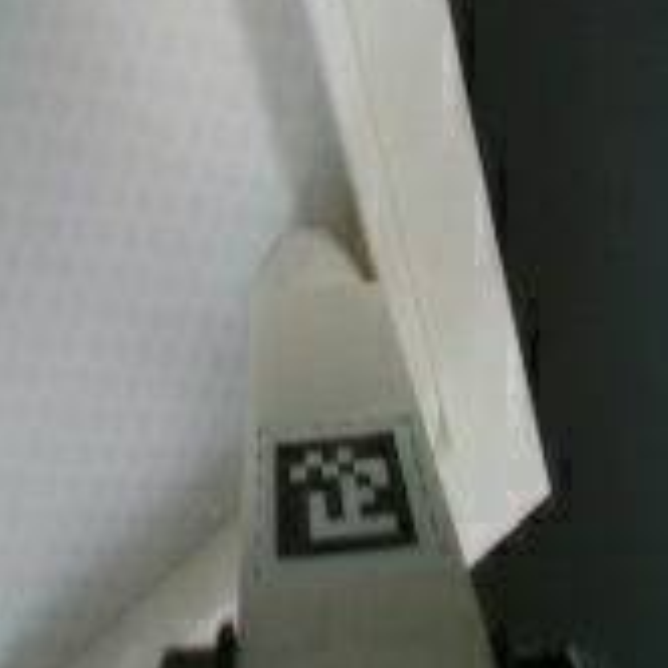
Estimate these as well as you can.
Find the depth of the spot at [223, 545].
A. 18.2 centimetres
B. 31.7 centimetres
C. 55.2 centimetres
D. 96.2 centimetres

A

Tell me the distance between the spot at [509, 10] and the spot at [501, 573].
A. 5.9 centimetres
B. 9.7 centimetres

B

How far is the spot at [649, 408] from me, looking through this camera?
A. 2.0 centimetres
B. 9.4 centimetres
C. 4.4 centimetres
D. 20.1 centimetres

D

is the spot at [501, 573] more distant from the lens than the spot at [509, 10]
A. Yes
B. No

A

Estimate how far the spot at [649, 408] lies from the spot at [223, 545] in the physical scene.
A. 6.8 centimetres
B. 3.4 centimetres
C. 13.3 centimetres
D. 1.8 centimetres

C

